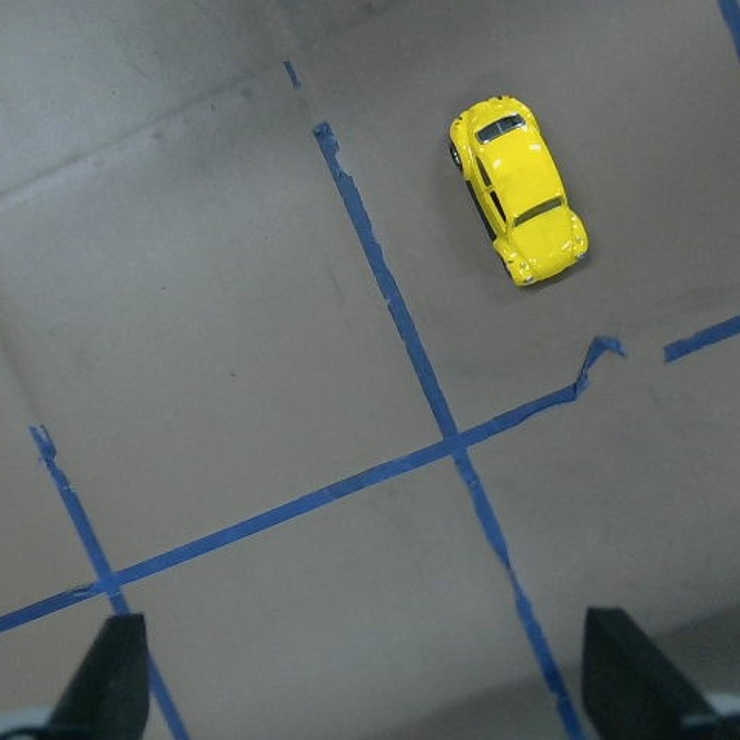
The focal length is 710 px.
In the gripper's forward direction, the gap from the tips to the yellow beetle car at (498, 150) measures 22.0 centimeters.
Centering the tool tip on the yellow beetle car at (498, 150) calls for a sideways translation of 8.5 centimeters to the right.
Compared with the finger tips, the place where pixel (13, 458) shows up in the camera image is higher.
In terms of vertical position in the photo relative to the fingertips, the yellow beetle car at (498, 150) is further up.
